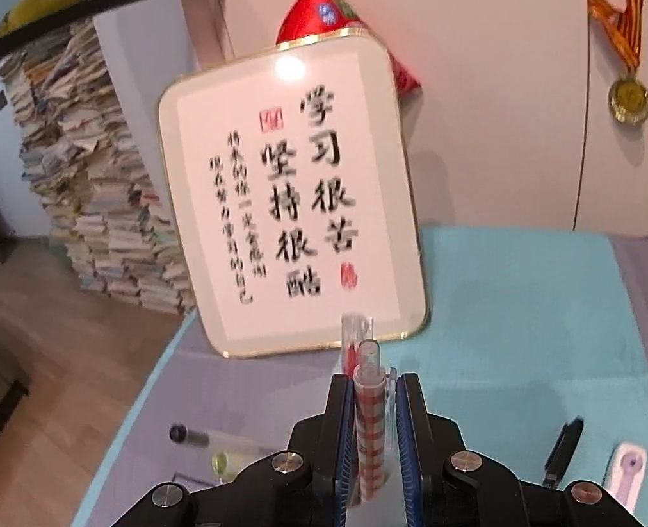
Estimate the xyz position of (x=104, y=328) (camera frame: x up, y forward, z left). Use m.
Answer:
(-0.229, 1.309, 0.836)

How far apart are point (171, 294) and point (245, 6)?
92.0 centimetres

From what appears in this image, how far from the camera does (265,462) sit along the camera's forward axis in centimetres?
7.8

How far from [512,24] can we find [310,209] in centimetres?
36.7

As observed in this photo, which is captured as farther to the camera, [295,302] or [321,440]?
[295,302]

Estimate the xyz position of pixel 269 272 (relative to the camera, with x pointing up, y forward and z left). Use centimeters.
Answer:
(-0.7, 31.4, 4.3)

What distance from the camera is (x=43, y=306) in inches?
62.45

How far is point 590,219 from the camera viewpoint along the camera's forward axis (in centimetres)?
50.7

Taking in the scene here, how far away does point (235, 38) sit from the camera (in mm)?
548

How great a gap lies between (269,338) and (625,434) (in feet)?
0.947

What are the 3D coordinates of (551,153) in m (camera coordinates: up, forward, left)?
(0.161, 0.475, -0.316)

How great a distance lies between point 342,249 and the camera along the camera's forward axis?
0.300 m

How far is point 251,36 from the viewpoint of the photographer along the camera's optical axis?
0.537 meters

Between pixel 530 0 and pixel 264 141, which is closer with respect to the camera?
pixel 264 141

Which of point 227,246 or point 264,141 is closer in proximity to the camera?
point 264,141

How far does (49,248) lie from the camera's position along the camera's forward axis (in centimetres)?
209.1

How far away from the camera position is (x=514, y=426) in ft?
0.745

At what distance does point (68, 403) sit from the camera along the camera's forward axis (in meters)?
1.060

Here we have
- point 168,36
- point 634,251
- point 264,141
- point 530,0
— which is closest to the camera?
point 264,141

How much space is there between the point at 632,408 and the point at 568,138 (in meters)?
0.393

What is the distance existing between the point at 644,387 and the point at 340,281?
9.95 inches

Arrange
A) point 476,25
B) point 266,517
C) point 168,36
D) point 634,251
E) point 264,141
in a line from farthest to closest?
point 168,36
point 476,25
point 634,251
point 264,141
point 266,517

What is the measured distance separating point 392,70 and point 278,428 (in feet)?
0.912
